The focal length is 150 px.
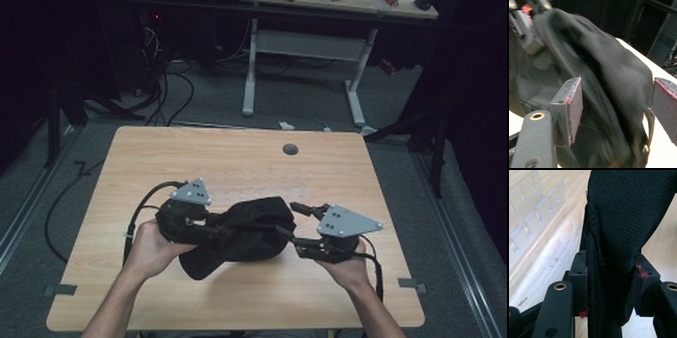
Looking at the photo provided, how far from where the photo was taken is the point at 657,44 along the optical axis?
1.478m

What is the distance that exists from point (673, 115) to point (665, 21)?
4.989 feet

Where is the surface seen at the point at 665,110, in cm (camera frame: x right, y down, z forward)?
(4.2, 1.5, 8.5)

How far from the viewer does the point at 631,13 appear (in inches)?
51.87

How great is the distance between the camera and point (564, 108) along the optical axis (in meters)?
0.071

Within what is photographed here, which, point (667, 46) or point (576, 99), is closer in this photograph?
point (576, 99)

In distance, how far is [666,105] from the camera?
3.33 inches

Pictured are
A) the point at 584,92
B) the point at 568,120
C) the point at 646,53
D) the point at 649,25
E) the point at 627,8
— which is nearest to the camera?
the point at 568,120

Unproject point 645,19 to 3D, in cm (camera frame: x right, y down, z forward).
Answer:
(50.2, -60.8, 140.2)

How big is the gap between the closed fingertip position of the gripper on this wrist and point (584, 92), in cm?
2.7

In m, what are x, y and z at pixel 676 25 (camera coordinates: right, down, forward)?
(0.766, -0.536, 1.329)

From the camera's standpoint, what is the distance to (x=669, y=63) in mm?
1733

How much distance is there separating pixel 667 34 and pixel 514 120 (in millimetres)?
1494

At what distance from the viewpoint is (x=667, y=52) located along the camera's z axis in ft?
4.866

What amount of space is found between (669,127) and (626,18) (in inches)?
56.79

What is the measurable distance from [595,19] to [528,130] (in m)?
1.160

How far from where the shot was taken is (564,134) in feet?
0.243

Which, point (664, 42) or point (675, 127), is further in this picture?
point (664, 42)

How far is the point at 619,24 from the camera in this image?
4.380 ft

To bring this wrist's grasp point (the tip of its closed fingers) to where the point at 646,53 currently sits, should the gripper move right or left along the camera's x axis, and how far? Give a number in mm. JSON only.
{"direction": "right", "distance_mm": 553}

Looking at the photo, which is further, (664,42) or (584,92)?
(664,42)

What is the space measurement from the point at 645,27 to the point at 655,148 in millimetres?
1385

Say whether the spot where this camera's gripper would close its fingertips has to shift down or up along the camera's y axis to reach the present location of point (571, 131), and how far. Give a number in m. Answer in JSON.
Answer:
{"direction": "down", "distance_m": 0.017}

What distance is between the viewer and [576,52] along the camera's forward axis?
0.146 meters

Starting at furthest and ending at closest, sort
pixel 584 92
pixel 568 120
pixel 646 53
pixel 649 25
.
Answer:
pixel 646 53 → pixel 649 25 → pixel 584 92 → pixel 568 120

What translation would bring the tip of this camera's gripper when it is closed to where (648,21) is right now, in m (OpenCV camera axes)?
(0.510, -0.601, 1.289)
